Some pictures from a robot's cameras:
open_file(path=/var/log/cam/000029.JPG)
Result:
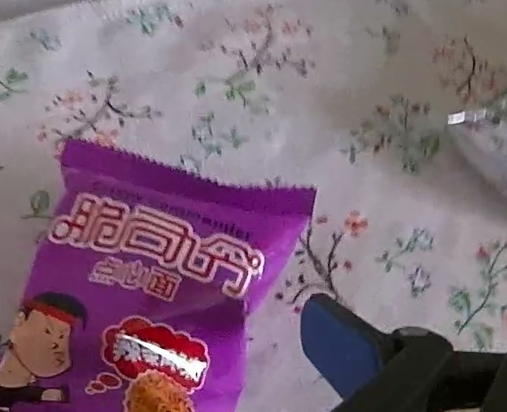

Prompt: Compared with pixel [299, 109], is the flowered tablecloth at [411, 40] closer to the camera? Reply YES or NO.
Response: NO.

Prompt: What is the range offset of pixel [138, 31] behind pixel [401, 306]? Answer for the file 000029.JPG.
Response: 0.070 meters.

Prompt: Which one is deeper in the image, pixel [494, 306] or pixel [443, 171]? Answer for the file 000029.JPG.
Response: Pixel [443, 171].

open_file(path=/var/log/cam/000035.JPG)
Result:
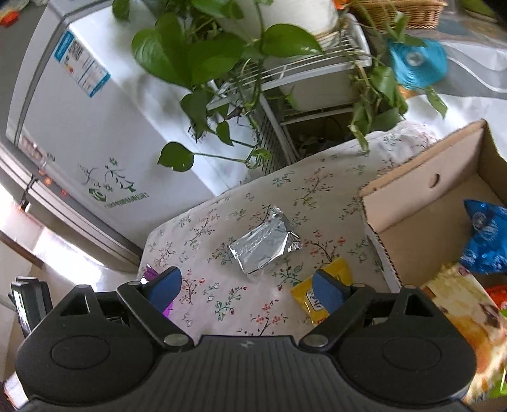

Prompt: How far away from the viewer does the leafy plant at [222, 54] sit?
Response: 0.195 meters.

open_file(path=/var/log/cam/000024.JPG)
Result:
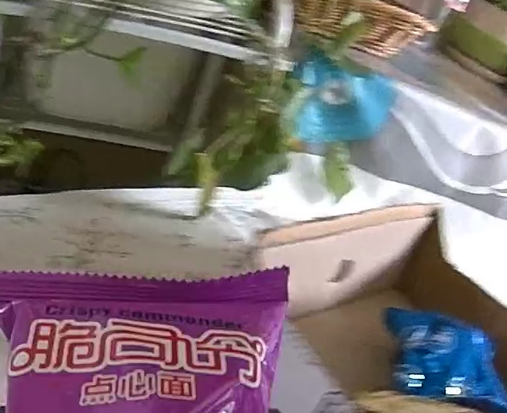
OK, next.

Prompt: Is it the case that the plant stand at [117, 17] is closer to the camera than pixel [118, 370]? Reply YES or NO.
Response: NO.

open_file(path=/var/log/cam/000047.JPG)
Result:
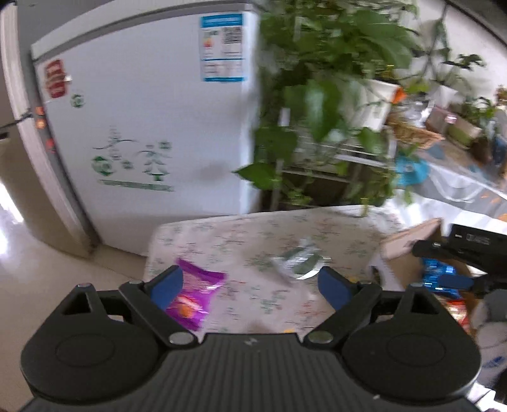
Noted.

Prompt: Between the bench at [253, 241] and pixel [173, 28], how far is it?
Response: 0.401 meters.

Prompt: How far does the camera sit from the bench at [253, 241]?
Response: 0.455 meters.

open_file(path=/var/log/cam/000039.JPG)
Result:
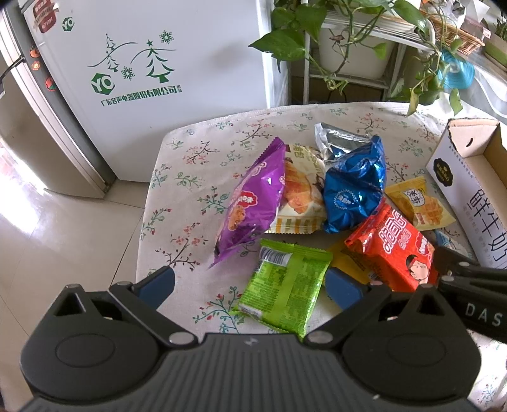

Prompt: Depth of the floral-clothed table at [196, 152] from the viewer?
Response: 0.342 meters.

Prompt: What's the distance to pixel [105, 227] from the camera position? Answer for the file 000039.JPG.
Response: 0.647 meters.

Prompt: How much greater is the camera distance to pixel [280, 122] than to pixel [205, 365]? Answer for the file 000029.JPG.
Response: 0.091 meters.

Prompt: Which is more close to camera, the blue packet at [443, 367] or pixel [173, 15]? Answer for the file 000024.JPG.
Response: The blue packet at [443, 367].

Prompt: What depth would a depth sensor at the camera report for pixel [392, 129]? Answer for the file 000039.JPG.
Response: 0.329 meters.

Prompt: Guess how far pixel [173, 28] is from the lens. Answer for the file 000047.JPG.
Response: 0.256 meters.

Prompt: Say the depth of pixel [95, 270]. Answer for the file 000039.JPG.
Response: 0.571 meters.

